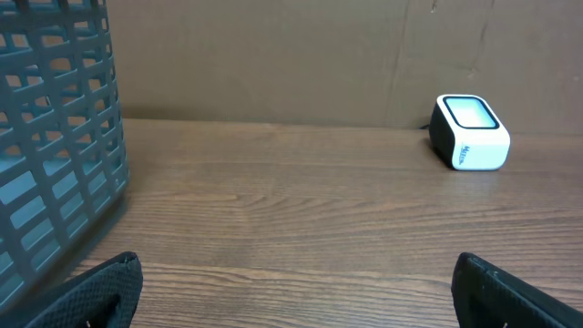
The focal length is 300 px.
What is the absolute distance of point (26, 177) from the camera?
227 mm

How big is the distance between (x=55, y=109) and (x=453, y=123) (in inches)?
19.67

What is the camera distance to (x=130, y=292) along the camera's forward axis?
0.275ft

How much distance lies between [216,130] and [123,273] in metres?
0.523

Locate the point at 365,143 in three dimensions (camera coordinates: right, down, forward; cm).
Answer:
(13.5, -3.9, 54.9)

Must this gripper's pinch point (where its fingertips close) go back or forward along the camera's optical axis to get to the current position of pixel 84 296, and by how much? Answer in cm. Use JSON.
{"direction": "back", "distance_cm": 2.7}

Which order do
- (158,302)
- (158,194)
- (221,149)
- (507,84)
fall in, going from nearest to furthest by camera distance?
(158,302)
(158,194)
(221,149)
(507,84)

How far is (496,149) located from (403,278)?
0.296 meters

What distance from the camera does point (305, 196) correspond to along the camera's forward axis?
0.406m

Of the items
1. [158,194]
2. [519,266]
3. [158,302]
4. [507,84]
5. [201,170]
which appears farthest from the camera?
[507,84]

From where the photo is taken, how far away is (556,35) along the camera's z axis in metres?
0.520

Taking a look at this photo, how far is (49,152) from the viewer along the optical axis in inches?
9.03

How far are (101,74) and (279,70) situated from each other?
1.124 ft

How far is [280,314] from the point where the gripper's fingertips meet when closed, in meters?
0.189

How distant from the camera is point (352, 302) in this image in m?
0.268

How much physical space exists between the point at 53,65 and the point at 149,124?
361 millimetres

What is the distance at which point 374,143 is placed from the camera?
0.550m

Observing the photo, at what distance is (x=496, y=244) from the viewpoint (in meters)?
0.333

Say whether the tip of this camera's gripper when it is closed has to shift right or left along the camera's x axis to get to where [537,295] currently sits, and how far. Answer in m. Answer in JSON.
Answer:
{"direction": "right", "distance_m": 0.055}

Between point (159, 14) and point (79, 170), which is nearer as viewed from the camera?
point (79, 170)

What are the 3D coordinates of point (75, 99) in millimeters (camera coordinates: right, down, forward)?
(-193, -58, 260)

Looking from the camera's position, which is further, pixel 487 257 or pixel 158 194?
pixel 158 194

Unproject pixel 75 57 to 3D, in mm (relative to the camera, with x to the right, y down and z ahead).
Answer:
(-185, -91, 249)

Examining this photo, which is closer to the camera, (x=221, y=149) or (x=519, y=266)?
(x=519, y=266)

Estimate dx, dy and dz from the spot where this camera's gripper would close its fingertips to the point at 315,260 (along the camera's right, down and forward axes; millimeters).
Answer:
(25, 66, 214)

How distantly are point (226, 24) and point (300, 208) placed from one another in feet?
1.221

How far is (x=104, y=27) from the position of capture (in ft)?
0.906
